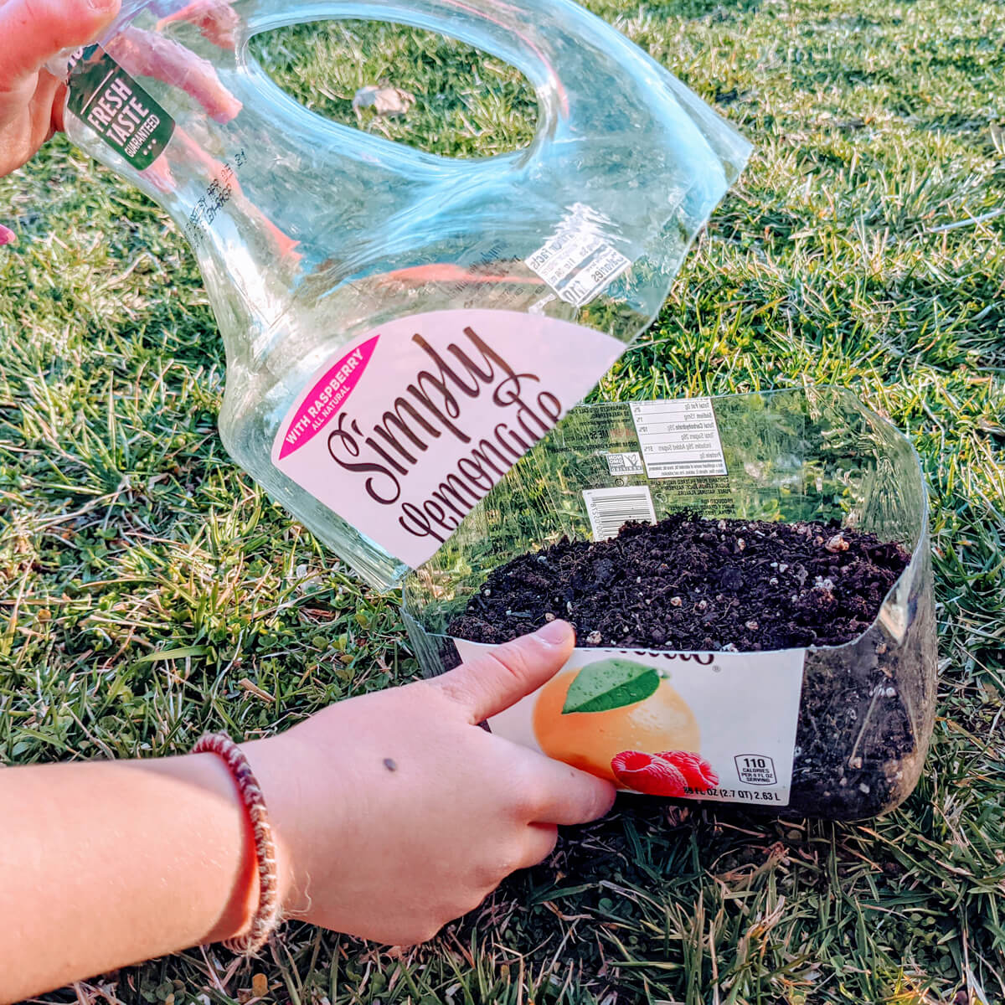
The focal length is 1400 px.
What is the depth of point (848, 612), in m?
0.453
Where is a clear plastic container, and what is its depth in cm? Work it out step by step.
Pixel: (758, 484)
Opposite edges: (521, 461), (935, 657)
Size in the image = sqrt((935 - 521)^2 + (657 - 461)^2) = 458 px
Actual size ≈ 16.5 cm
Depth = focal length * actual size / size in the image = 1400 * 16.5 / 458 = 50.4 cm
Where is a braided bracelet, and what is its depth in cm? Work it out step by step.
Pixel: (260, 841)
Opposite edges: (224, 733), (265, 944)
Size in the image = sqrt((265 - 224)^2 + (944 - 733)^2) = 215 px
Actual size ≈ 6.1 cm
Depth = focal length * actual size / size in the image = 1400 * 6.1 / 215 = 39.7 cm
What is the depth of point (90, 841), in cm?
37.6
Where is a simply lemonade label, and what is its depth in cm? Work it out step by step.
Pixel: (432, 416)
Opposite edges: (302, 486), (601, 332)
Size in the image = sqrt((601 - 302)^2 + (486 - 332)^2) = 336 px
Actual size ≈ 9.8 cm
Depth = focal length * actual size / size in the image = 1400 * 9.8 / 336 = 40.8 cm
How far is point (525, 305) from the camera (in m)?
0.401
